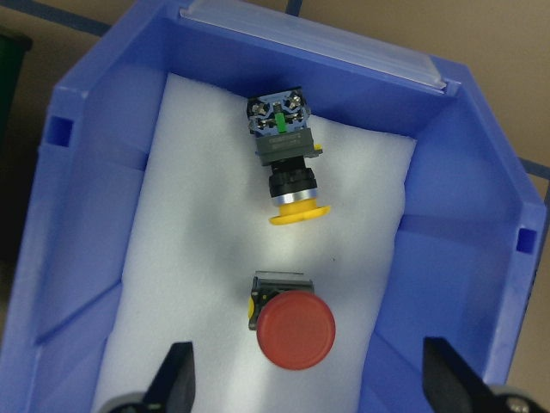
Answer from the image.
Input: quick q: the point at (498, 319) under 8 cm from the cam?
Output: no
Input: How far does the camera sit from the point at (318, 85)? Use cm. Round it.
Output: 24
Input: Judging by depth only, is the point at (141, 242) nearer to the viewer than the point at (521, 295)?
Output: no
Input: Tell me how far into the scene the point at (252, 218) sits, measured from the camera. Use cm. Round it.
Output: 26
